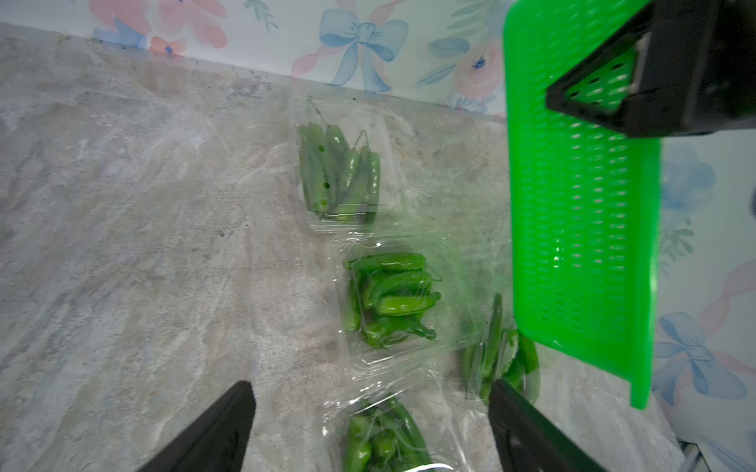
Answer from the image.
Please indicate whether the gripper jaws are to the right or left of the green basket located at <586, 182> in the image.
Left
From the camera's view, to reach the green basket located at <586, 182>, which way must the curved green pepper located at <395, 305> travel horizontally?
Right
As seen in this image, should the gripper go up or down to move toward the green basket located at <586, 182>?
Up
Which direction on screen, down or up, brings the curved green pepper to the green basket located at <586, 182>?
Up
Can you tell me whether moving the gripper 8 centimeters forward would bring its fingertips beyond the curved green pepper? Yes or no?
No
